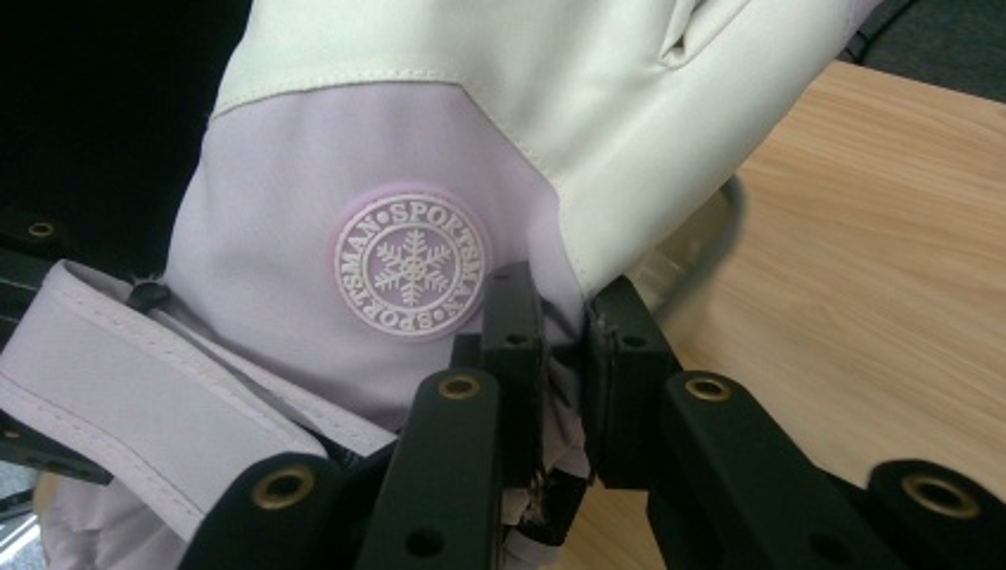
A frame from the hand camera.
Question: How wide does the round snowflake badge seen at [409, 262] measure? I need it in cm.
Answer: 2.6 centimeters

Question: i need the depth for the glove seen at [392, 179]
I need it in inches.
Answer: 3.3 inches

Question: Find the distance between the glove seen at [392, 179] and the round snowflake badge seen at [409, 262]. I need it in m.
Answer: 0.014 meters

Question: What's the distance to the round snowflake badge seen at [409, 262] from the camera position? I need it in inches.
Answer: 3.4 inches

